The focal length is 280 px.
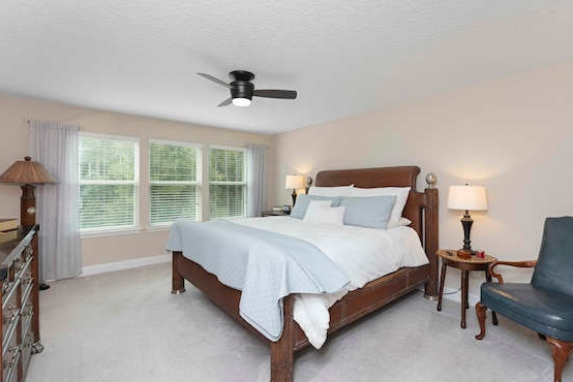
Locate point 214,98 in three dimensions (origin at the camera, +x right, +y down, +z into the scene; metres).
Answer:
(-0.89, -1.14, 3.51)

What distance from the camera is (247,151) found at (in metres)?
5.62

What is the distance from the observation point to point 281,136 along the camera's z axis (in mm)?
5804

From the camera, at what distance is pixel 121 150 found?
4.37m

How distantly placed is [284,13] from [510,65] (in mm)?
2226

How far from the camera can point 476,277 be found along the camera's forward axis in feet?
10.1

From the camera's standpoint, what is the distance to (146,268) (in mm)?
4377

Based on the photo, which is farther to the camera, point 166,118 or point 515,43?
point 166,118

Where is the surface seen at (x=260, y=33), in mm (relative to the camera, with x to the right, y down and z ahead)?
(-192, -1150, 2073)

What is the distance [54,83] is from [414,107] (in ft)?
13.7

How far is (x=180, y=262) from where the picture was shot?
3.36 meters

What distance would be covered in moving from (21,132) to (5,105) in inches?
13.4

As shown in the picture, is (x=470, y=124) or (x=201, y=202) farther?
(x=201, y=202)

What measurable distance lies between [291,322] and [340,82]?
2405 millimetres

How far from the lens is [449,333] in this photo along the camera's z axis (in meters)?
2.46

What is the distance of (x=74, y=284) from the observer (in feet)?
12.1

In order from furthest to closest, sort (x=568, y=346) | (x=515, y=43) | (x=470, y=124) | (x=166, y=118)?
1. (x=166, y=118)
2. (x=470, y=124)
3. (x=515, y=43)
4. (x=568, y=346)

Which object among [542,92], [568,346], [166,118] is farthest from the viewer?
[166,118]

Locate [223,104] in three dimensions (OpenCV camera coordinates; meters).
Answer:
(-0.66, -0.91, 2.99)

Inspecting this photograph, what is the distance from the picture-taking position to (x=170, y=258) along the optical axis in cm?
483

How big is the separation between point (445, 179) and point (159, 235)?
4.33 m

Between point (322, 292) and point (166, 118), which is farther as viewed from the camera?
point (166, 118)

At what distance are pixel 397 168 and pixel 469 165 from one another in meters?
0.79
